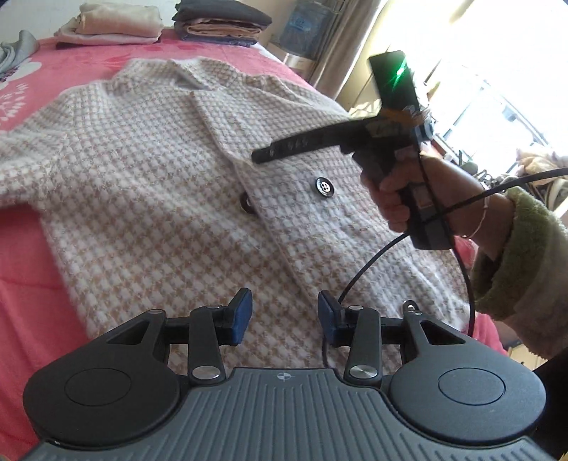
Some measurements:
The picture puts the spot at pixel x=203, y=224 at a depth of 21.7cm.
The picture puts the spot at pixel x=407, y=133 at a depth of 18.3cm.
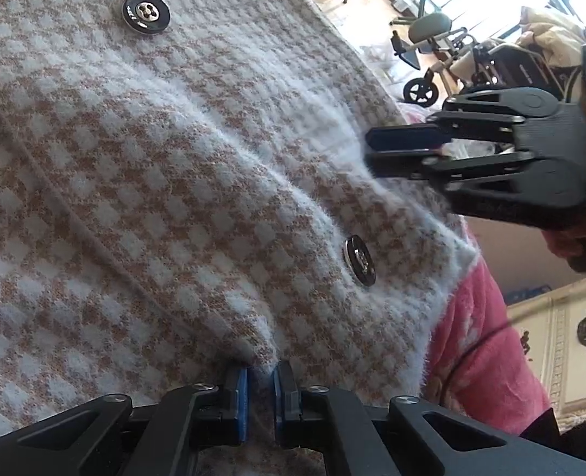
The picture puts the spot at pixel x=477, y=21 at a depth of 236.4cm.
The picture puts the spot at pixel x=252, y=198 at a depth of 15.6cm.
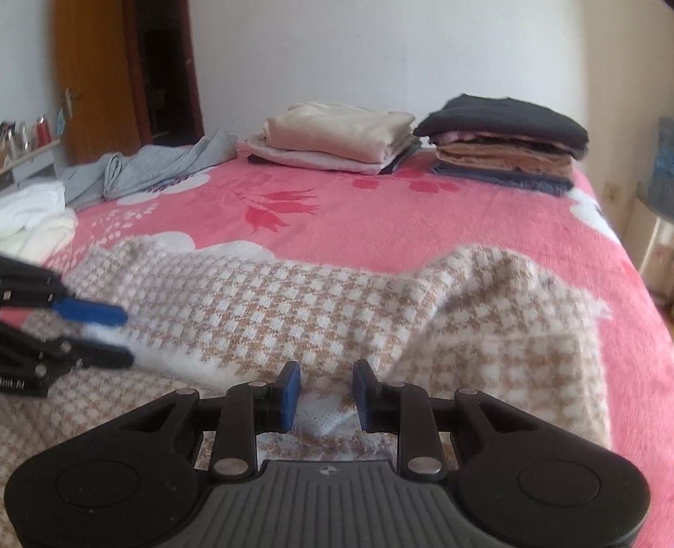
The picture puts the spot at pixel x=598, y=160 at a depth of 99.9cm.
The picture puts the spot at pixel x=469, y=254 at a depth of 20.6cm.
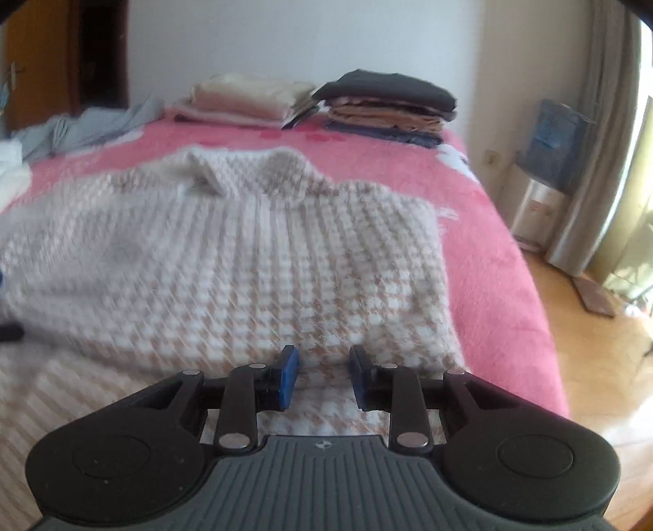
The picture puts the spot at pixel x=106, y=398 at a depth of 11.6cm.
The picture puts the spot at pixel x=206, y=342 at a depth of 15.4cm.
